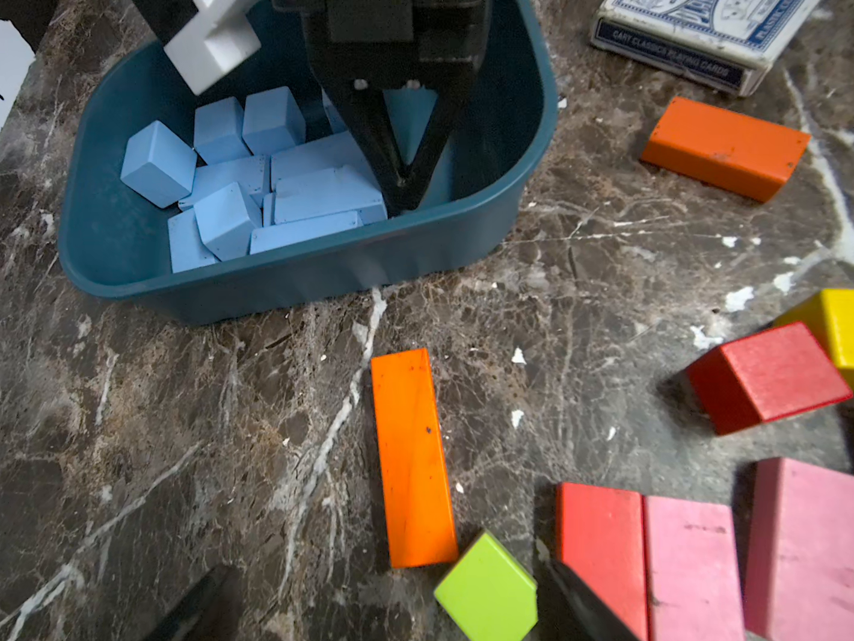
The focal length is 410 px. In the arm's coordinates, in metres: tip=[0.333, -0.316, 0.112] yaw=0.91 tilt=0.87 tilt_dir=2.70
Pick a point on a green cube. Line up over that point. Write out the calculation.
Green cube: pixel (485, 597)
Going straight down, the gripper lands at: (431, 551)
Error right in the image ≈ 0.020 m
Error up in the image ≈ -0.013 m
Image right, in the arm's axes = (cos(yaw), sin(yaw)) = (cos(0.91), sin(0.91)) = (0.614, 0.790)
Image up, in the arm's axes = (-sin(yaw), cos(yaw)) = (-0.790, 0.614)
Move = error right * image right + error up * image up = 0.020 * (0.614, 0.790) + (-0.013) * (-0.790, 0.614) = (0.023, 0.008) m
New position = tip + move = (0.333, -0.316) + (0.023, 0.008) = (0.356, -0.308) m
Length of the move = sqrt(0.023^2 + 0.008^2) = 0.024 m
Lined up already (within 0.02 m)? 0.024 >= 0.02, so no
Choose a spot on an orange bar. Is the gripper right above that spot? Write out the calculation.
Orange bar: pixel (411, 456)
Going straight down, the gripper lands at: (431, 551)
Error right in the image ≈ -0.007 m
Error up in the image ≈ 0.036 m
Image right, in the arm's axes = (cos(yaw), sin(yaw)) = (cos(0.91), sin(0.91)) = (0.614, 0.790)
Image up, in the arm's axes = (-sin(yaw), cos(yaw)) = (-0.790, 0.614)
Move = error right * image right + error up * image up = -0.007 * (0.614, 0.790) + 0.036 * (-0.790, 0.614) = (-0.033, 0.017) m
New position = tip + move = (0.333, -0.316) + (-0.033, 0.017) = (0.300, -0.299) m
Length of the move = sqrt((-0.033)^2 + 0.017^2) = 0.037 m
Lined up (within 0.02 m)? 0.037 >= 0.02, so no
